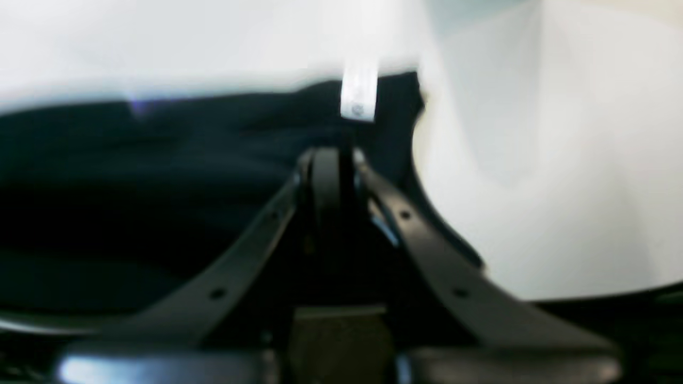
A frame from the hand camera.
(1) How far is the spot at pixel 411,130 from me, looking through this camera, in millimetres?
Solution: 270 millimetres
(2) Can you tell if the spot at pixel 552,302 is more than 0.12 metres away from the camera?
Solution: yes
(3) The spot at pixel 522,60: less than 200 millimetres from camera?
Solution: no
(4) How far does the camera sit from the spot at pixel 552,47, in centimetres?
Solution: 32.1 centimetres
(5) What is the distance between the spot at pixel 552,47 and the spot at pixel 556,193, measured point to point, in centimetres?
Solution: 18.2 centimetres
